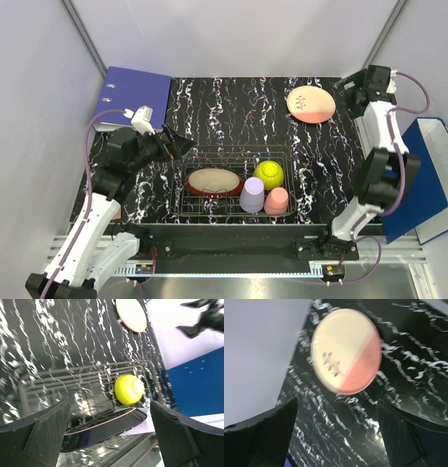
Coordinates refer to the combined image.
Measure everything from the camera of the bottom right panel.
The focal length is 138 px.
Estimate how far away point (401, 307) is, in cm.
26.1
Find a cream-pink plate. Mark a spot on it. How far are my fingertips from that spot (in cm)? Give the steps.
Where the fingertips would meet: at (335, 402), depth ~ 14.9 cm
Cream-pink plate: at (345, 351), depth ~ 34.8 cm
Forward = object depth - fingertip depth = 34.8 - 14.9 = 19.9 cm
Right of the fingertips ~ 2.3 cm
Down from the fingertips ~ -10.3 cm
Total distance = sqrt(forward**2 + right**2 + down**2) = sqrt(19.9**2 + 2.3**2 + (-10.3)**2) = 22.5 cm
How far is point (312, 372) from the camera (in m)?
0.46
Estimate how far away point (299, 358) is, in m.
0.48
